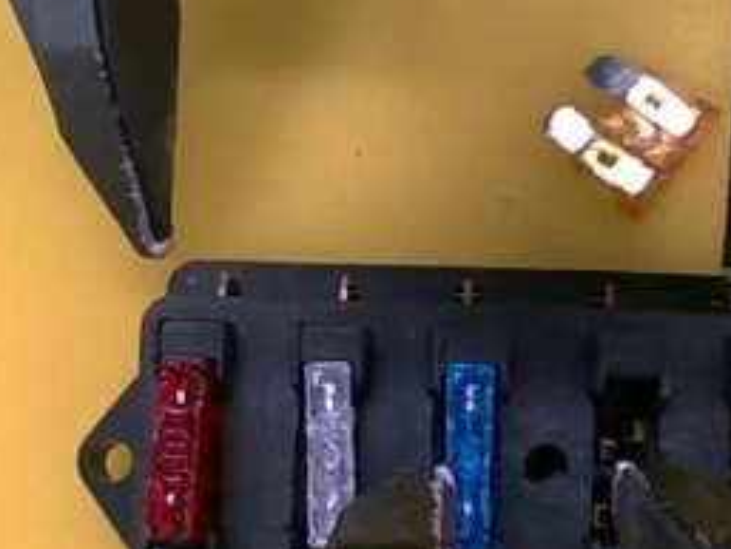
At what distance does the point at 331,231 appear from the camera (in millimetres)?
151

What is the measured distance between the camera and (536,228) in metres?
0.150

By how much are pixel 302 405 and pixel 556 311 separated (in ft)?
0.100

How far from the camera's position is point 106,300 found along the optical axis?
0.493ft

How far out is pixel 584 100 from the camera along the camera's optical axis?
154mm

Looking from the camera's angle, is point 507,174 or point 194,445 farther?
point 507,174

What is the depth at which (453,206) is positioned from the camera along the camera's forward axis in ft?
0.497

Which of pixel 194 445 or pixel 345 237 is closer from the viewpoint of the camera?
pixel 194 445

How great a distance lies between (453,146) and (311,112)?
0.78 inches

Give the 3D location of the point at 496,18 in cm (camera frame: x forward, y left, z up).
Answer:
(15.7, -1.8, 3.5)

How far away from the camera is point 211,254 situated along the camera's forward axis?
5.94 inches

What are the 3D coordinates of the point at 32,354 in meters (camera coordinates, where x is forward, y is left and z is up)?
(0.148, 0.043, -0.011)

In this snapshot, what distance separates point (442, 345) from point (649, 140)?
4.6 cm

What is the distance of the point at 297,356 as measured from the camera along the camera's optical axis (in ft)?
0.405

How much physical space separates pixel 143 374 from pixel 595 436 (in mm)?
51

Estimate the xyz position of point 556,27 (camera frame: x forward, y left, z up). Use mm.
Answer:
(156, -26, 34)

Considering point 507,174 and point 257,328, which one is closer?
point 257,328

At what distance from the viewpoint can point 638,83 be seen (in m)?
0.151

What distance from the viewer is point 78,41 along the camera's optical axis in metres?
0.124

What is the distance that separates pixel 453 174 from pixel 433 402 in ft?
0.132
